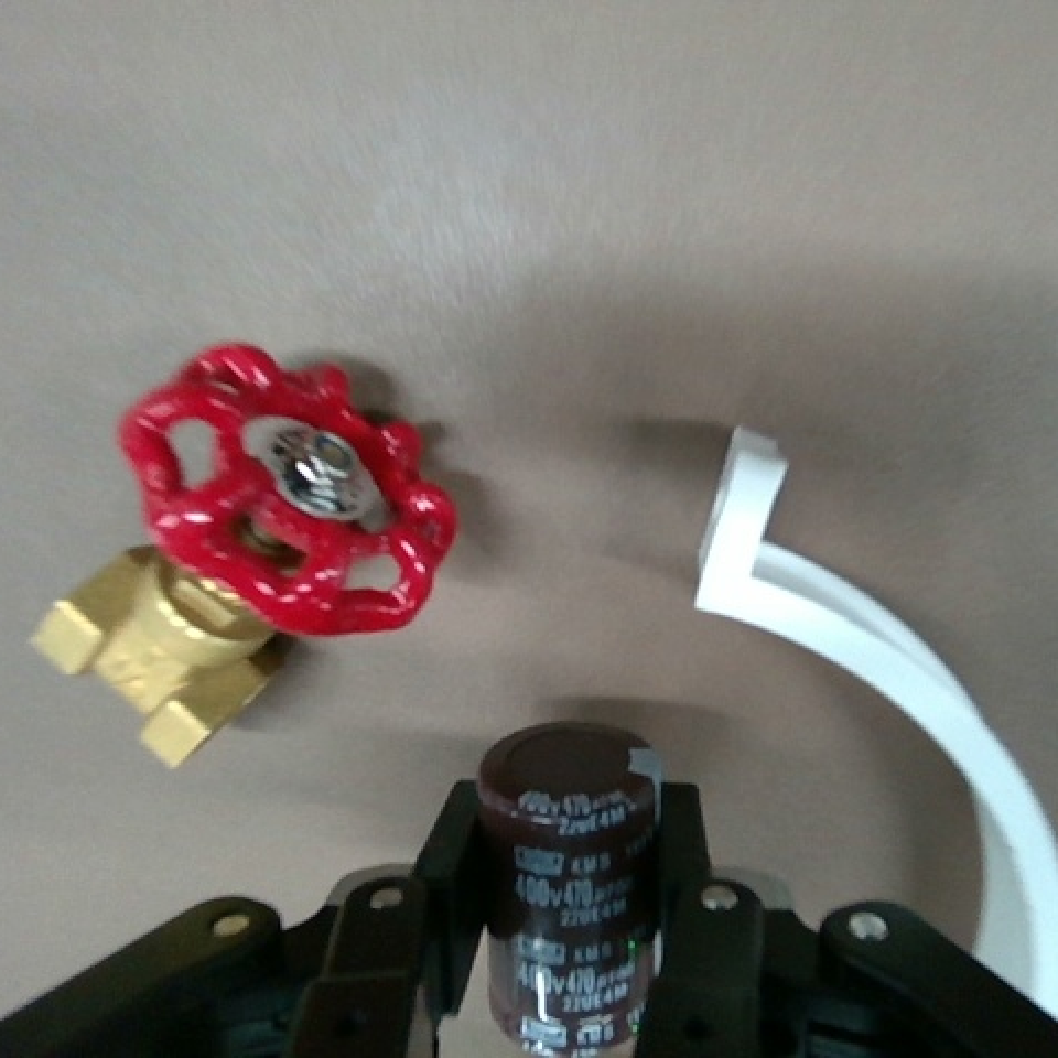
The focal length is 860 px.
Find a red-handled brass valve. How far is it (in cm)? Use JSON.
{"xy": [314, 490], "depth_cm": 12.5}
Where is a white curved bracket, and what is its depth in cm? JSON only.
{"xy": [754, 583], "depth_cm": 13.3}
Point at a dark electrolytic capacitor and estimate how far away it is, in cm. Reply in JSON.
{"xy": [567, 792], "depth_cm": 13.0}
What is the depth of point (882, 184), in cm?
14.0
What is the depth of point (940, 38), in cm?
13.4
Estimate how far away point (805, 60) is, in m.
0.136
